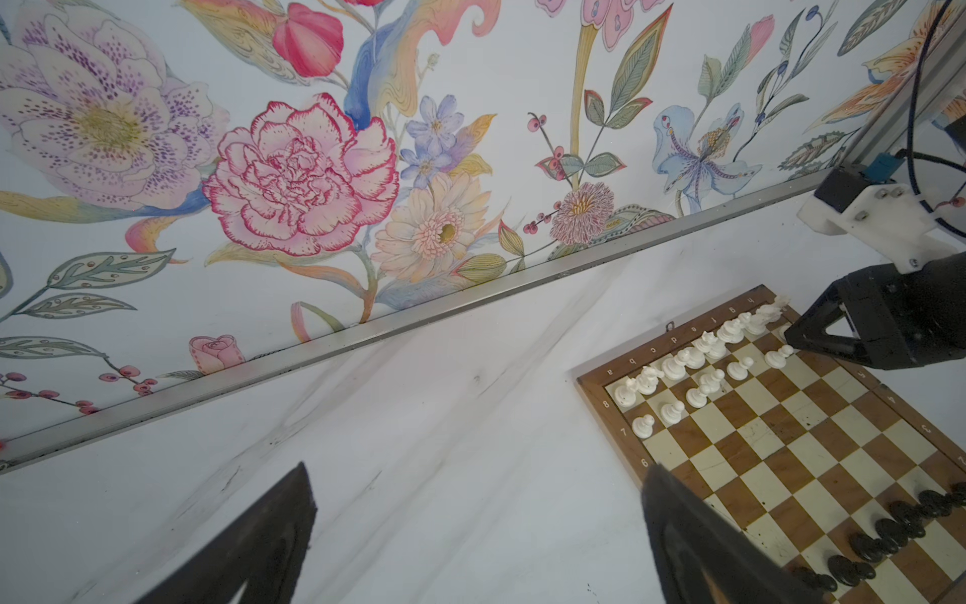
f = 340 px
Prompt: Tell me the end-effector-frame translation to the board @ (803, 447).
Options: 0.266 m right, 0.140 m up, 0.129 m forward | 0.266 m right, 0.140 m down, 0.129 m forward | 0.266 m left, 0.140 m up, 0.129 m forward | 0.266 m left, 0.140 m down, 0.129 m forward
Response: 0.266 m right, 0.140 m down, 0.129 m forward

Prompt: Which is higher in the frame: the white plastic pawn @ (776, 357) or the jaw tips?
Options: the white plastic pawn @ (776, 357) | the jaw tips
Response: the white plastic pawn @ (776, 357)

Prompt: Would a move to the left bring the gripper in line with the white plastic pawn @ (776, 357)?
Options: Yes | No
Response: No

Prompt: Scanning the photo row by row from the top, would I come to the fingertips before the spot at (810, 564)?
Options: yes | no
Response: yes

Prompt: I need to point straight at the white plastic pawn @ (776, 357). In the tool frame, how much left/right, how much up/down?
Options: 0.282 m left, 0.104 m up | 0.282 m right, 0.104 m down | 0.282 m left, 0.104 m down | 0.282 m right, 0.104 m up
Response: 0.282 m right, 0.104 m down

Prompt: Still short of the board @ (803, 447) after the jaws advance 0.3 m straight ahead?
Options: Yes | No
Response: No

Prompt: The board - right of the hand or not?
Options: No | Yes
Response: Yes

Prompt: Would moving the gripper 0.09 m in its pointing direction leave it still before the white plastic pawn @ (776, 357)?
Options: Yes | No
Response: Yes

